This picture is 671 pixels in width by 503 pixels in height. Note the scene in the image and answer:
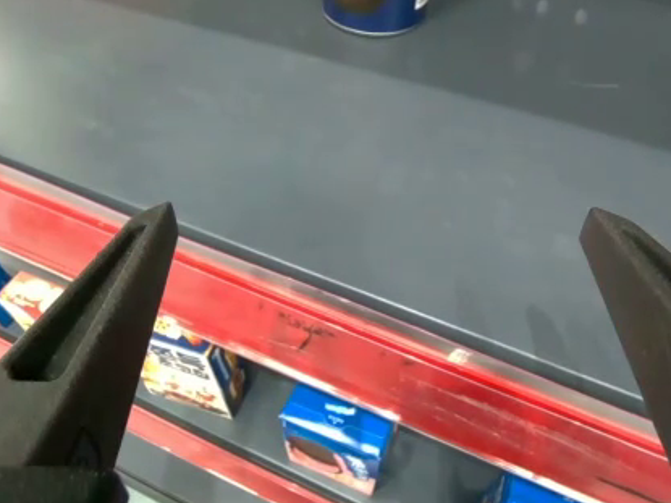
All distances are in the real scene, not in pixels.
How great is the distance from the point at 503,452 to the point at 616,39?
27.5 centimetres

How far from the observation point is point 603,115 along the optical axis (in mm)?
297

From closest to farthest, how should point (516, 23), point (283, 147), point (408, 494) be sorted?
1. point (283, 147)
2. point (516, 23)
3. point (408, 494)

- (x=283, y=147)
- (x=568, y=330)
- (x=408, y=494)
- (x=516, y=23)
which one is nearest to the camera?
(x=568, y=330)

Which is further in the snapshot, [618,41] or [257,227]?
[618,41]

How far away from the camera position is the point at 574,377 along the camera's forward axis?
0.21 meters

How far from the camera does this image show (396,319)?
22.4cm

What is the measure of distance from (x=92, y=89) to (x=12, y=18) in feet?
0.33

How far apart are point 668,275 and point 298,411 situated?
39.0 cm

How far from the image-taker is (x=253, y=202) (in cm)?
25.6

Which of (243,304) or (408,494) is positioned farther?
(408,494)

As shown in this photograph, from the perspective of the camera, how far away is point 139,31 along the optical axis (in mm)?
334

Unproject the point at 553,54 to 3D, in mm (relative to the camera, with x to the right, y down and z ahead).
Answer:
(138, -125, 327)

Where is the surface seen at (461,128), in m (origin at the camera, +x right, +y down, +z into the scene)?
(0.069, -0.068, 0.288)

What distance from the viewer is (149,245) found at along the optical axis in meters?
0.10

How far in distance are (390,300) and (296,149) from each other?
9.9cm

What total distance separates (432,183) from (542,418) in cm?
12.0

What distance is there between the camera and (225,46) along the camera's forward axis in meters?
0.33

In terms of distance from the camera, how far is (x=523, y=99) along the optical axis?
0.30 m

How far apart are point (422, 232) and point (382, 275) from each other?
0.103 feet

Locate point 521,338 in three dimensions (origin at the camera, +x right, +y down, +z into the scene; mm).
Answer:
(77, 36, 218)

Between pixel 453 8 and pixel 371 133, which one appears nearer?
pixel 371 133

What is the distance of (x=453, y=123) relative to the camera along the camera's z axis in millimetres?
290
